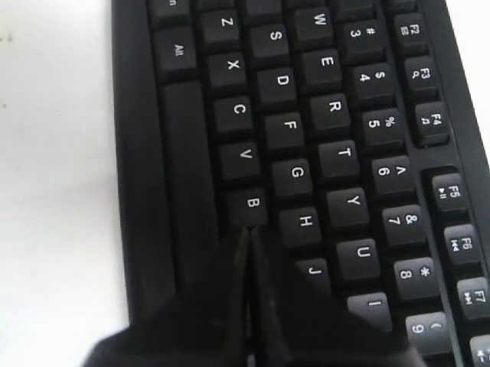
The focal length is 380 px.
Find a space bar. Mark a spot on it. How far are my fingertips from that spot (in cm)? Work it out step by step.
Where the fingertips would meet: at (249, 274), depth ~ 12.0 cm
Space bar: at (184, 153), depth ~ 14.9 cm
Forward = object depth - fingertip depth = 14.9 - 12.0 = 2.9 cm
Right of the fingertips ~ -2.5 cm
Down from the fingertips ~ -4.0 cm
Distance = sqrt(forward**2 + right**2 + down**2) = sqrt(2.9**2 + (-2.5)**2 + (-4.0)**2) = 5.5 cm
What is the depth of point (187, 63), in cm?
15.5
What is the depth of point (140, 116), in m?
0.155
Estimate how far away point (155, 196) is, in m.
0.149
